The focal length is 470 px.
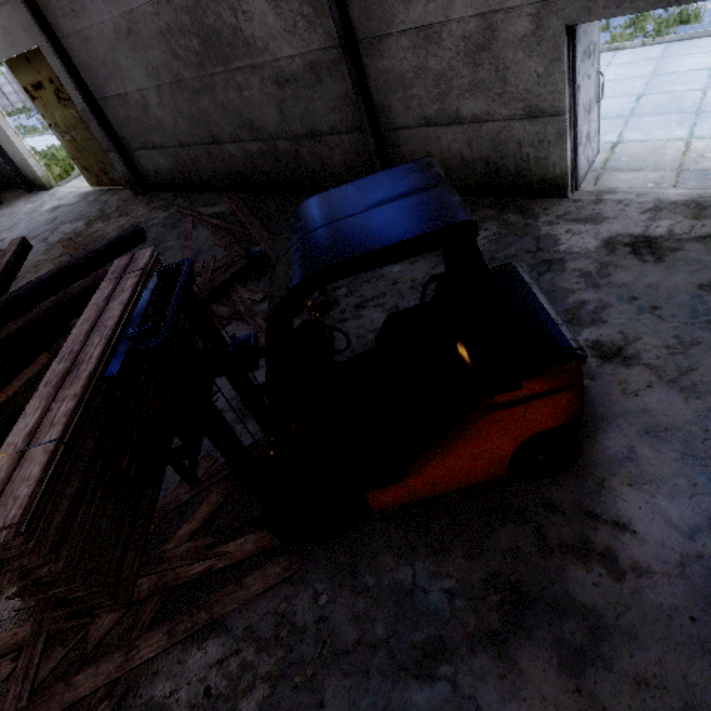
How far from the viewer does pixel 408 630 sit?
3414mm

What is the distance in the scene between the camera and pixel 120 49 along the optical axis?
934 cm

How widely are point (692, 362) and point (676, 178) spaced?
3.57m

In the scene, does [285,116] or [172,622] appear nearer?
[172,622]

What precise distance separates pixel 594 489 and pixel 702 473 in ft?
2.46

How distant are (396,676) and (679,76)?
10.8 m

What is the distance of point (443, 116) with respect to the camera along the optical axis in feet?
21.7

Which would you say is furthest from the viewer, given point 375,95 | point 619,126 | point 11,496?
point 619,126

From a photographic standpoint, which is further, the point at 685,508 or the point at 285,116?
the point at 285,116

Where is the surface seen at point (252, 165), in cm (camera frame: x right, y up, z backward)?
(-217, 405, -968)

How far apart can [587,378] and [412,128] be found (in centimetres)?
476

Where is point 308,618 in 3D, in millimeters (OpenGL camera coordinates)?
(-339, -1892, -3674)

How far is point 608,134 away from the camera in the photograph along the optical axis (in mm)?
7689

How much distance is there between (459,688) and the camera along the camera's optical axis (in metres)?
3.11

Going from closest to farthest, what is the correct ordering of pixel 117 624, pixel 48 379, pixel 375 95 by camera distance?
pixel 48 379
pixel 117 624
pixel 375 95

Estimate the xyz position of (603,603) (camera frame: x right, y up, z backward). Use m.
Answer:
(1.58, -1.56, -3.16)

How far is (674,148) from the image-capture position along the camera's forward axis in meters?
6.76

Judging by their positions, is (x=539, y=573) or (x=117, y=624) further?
(x=117, y=624)

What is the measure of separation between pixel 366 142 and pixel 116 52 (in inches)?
244

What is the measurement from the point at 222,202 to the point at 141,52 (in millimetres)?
3260

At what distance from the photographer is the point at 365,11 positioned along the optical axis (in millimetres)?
6108

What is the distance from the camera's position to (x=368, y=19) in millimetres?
6174

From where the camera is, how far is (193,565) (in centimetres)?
414
